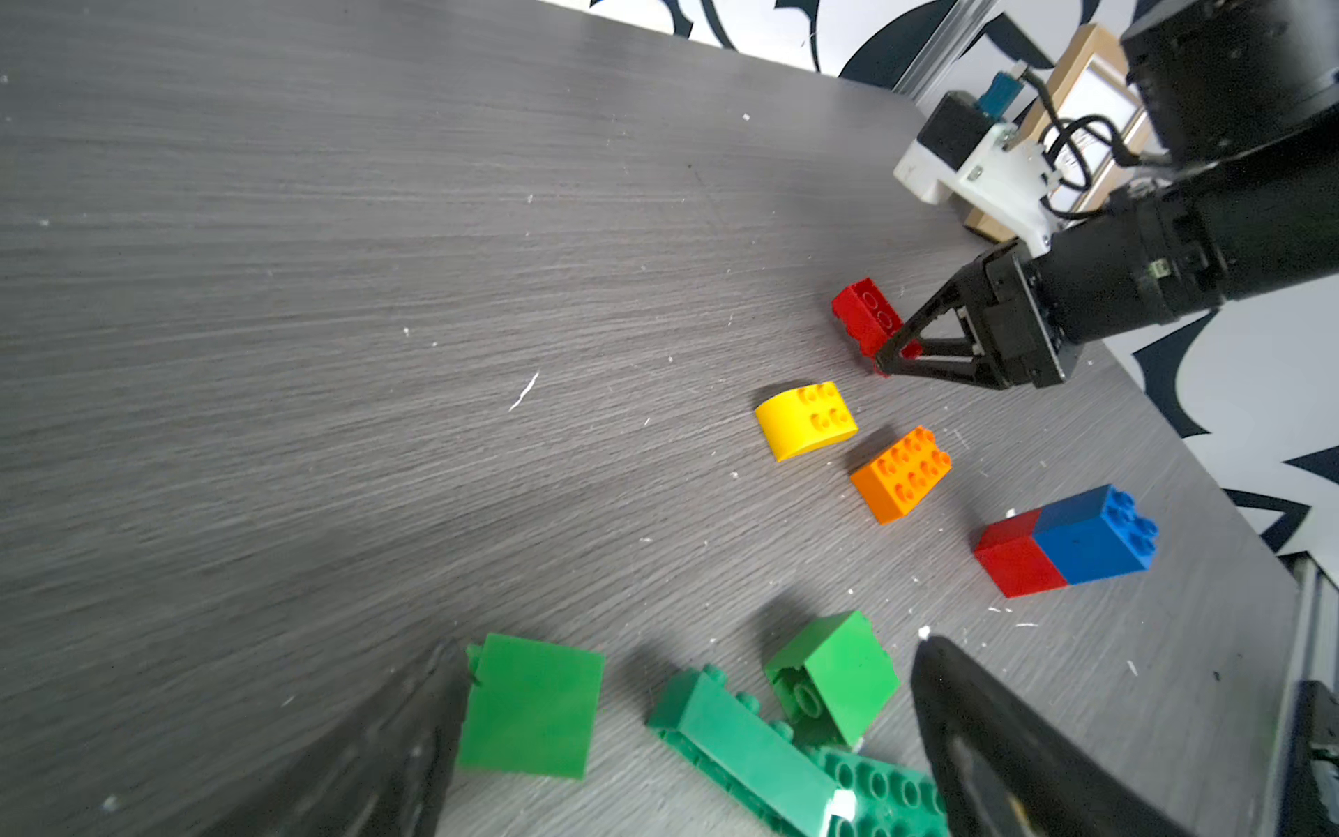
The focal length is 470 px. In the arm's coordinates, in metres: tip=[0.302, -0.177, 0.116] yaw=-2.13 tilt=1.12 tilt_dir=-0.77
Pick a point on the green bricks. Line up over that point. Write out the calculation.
Green bricks: at (835, 674)
Where the gripper would land: (592, 697)
Offset right in the picture ~ 0.098 m
Offset up in the picture ~ 0.011 m
Picture right, in the arm's axes = (cos(yaw), sin(yaw)) = (cos(-2.13), sin(-2.13)) = (-0.531, -0.848)
Picture up, in the arm's axes = (-sin(yaw), cos(yaw)) = (0.848, -0.531)
Move = offset right * picture right + offset up * picture up = 0.098 * (-0.531, -0.848) + 0.011 * (0.848, -0.531) = (-0.043, -0.089) m
Goal = tip + move = (0.302, -0.177) + (-0.043, -0.089) = (0.259, -0.266) m
Distance to move = sqrt((-0.043)**2 + (-0.089)**2) = 0.099 m
Lined up before moving (within 0.02 m)? 0.099 >= 0.02, so no
